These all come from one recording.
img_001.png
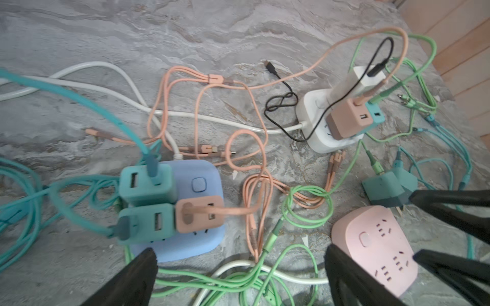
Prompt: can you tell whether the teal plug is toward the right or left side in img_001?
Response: left

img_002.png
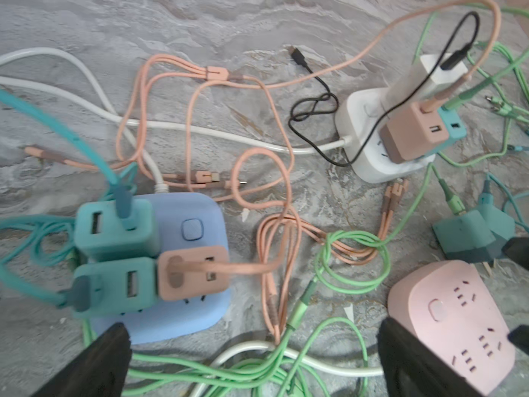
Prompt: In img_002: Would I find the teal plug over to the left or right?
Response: left

